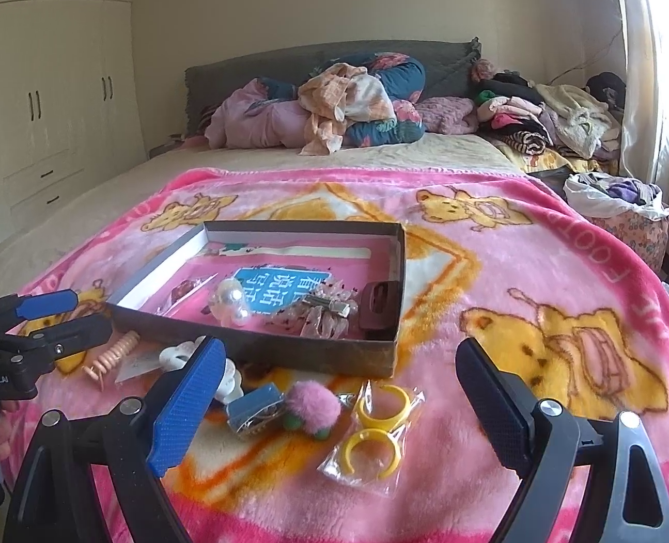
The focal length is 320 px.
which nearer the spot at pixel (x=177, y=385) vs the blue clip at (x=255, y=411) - the spot at pixel (x=177, y=385)
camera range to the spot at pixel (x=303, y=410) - 192 mm
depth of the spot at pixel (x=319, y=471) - 181 mm
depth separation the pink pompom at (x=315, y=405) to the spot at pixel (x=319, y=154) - 940 mm
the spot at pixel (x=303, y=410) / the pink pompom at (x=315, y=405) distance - 8 mm
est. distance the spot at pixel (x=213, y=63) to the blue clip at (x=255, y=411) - 2642 mm
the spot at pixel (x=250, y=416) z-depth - 192 mm
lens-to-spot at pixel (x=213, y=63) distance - 1980 mm
